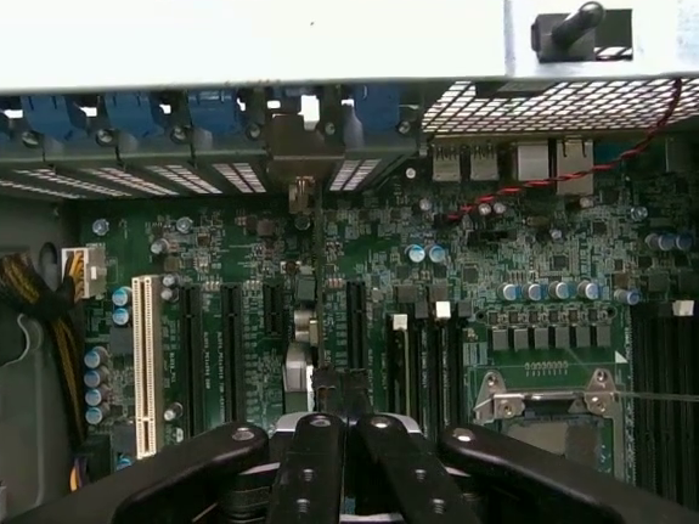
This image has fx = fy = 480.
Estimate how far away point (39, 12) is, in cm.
8.8
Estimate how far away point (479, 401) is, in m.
0.237
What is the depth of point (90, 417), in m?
0.229
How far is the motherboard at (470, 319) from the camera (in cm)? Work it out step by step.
Real size ≈ 28.8 cm
Edges: (85, 332), (680, 313)
Apparent size = √((680 - 85)² + (332 - 313)²) = 595 px
Depth = focal length · real size / apparent size = 480 · 28.8 / 595 = 23.2 cm
